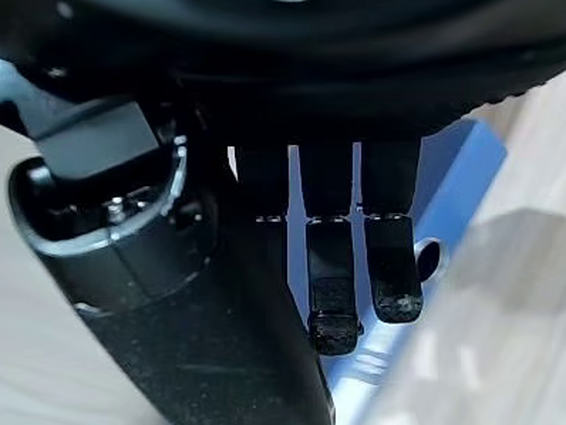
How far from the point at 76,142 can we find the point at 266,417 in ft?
0.180

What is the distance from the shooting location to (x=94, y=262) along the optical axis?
5.5cm

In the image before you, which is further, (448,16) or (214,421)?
(214,421)

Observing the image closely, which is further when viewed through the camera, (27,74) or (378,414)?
(378,414)

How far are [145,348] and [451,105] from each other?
0.059m

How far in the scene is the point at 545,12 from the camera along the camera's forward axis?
0.053 m

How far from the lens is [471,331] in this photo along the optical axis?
209mm

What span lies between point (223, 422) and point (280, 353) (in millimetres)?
16

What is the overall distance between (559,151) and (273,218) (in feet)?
0.540

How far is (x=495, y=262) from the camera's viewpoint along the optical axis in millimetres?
218

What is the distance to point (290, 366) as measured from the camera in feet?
0.246

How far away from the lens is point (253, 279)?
0.067 meters

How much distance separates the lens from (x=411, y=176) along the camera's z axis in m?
0.132

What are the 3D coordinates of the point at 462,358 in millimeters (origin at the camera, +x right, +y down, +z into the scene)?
(87, 72, 206)

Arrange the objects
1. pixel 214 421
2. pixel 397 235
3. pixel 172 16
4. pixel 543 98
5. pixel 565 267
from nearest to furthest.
pixel 172 16, pixel 214 421, pixel 397 235, pixel 565 267, pixel 543 98

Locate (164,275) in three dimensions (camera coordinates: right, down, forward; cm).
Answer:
(-1.6, 0.9, 5.8)

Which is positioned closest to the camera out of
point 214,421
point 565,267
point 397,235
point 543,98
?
point 214,421

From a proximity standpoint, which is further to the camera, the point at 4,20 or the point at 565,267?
the point at 565,267

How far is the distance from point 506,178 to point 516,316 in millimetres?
76

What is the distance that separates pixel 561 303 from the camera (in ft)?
0.598

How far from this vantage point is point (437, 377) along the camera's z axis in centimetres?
21.2

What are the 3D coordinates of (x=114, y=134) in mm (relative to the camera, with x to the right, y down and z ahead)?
(-22, -10, 57)

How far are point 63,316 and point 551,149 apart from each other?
1.184ft
